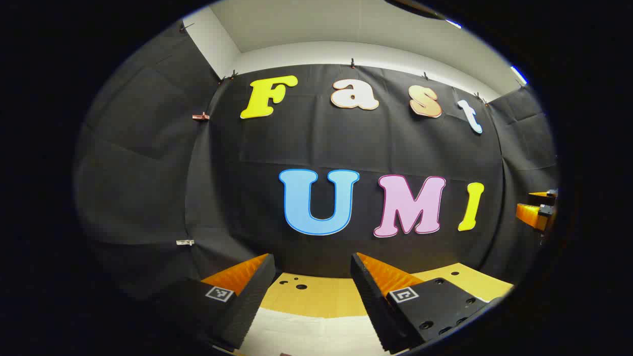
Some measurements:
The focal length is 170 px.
The depth of the black booth wall @ column 314, row 143 is sixty-one centimetres.
In this image, the depth of the spot at column 248, row 75 is roughly sixty-nine centimetres.
The distance between the camera and the spot at column 352, row 248 comes out to fifty-seven centimetres.
Looking through the camera, the spot at column 337, row 109 is about sixty-one centimetres away.
